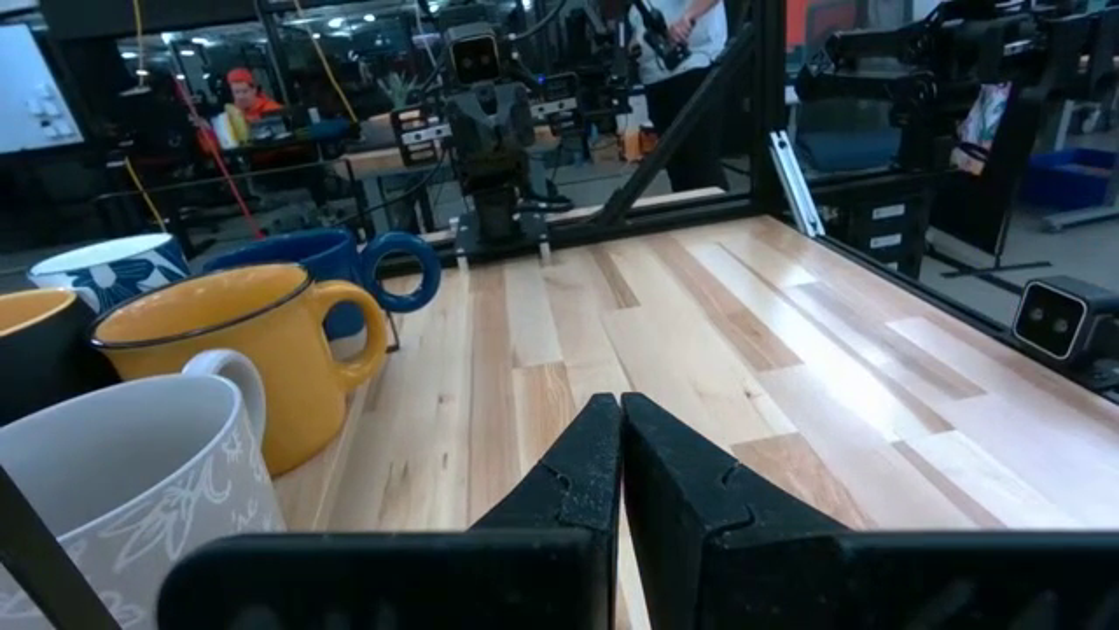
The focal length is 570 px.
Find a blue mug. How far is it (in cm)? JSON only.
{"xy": [333, 247], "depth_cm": 42.2}
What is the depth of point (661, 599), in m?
0.08
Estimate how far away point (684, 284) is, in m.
0.61
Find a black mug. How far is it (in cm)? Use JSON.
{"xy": [53, 368], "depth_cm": 26.6}
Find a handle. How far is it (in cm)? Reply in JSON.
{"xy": [207, 359], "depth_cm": 25.3}
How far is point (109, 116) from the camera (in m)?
3.79
